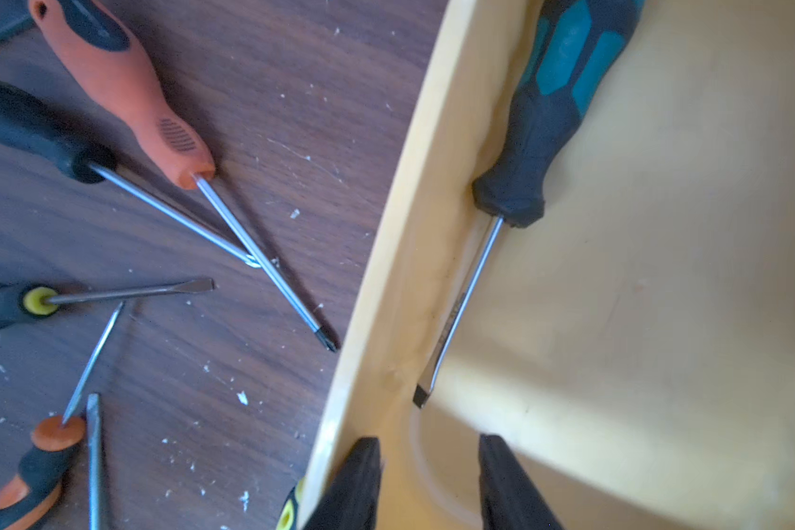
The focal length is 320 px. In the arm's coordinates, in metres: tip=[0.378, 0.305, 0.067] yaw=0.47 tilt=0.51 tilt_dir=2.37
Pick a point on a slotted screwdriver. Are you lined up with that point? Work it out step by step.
Slotted screwdriver: pixel (588, 20)
Going straight down, the gripper lands at: (446, 404)
Offset right in the image: about 0.046 m
Offset up in the image: about 0.126 m
Image right, in the arm's axes = (cos(yaw), sin(yaw)) = (cos(0.47), sin(0.47)) = (0.892, 0.453)
Image up, in the arm's axes = (-sin(yaw), cos(yaw)) = (-0.453, 0.892)
Move = offset right * image right + offset up * image up = 0.046 * (0.892, 0.453) + 0.126 * (-0.453, 0.892) = (-0.016, 0.133) m
New position = tip + move = (0.378, 0.305) + (-0.016, 0.133) = (0.362, 0.438) m
Length of the move = sqrt((-0.016)^2 + 0.133^2) = 0.134 m
Lined up (within 0.02 m)? 0.134 >= 0.02, so no
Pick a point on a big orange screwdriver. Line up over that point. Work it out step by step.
Big orange screwdriver: pixel (104, 55)
Going straight down, the gripper lands at: (446, 404)
Offset right in the image: about -0.142 m
Offset up in the image: about 0.137 m
Image right, in the arm's axes = (cos(yaw), sin(yaw)) = (cos(0.47), sin(0.47)) = (0.892, 0.453)
Image up, in the arm's axes = (-sin(yaw), cos(yaw)) = (-0.453, 0.892)
Move = offset right * image right + offset up * image up = -0.142 * (0.892, 0.453) + 0.137 * (-0.453, 0.892) = (-0.189, 0.058) m
New position = tip + move = (0.378, 0.305) + (-0.189, 0.058) = (0.189, 0.363) m
Length of the move = sqrt((-0.189)^2 + 0.058^2) = 0.198 m
Lined up already (within 0.02 m)? 0.198 >= 0.02, so no
